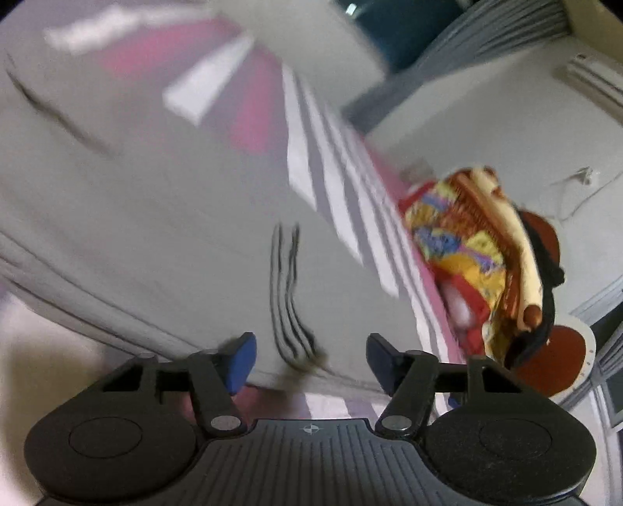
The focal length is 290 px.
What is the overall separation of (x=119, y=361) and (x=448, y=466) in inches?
4.99

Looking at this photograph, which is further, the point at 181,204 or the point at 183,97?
the point at 183,97

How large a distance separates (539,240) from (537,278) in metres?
0.203

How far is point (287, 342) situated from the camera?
0.194 m

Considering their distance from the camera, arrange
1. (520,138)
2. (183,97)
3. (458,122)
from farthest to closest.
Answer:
(458,122)
(520,138)
(183,97)

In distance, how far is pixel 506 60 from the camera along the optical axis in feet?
5.036

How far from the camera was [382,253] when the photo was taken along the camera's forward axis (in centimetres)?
53.0

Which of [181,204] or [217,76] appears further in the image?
[217,76]

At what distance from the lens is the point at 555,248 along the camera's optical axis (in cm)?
100.7

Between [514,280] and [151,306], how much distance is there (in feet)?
2.952

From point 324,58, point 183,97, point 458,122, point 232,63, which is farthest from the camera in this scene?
point 458,122

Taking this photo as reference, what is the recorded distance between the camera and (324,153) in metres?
0.583

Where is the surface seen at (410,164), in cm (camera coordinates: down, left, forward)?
(-78.8, -72.3, 196.8)

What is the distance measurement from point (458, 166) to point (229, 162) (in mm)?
1845

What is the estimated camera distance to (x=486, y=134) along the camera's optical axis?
157.9 cm

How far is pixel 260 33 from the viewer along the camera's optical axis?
4.426 ft

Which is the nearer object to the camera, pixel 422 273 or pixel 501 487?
pixel 501 487

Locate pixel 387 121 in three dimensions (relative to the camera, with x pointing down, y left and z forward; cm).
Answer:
(-117.4, -58.0, 201.6)

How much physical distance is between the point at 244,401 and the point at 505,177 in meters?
1.826

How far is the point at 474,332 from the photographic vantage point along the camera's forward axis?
0.752 metres

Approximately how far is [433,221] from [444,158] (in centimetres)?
113.9

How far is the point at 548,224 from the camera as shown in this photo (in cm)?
106.3

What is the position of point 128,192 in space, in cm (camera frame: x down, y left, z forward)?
(-4.8, 11.1, 14.5)
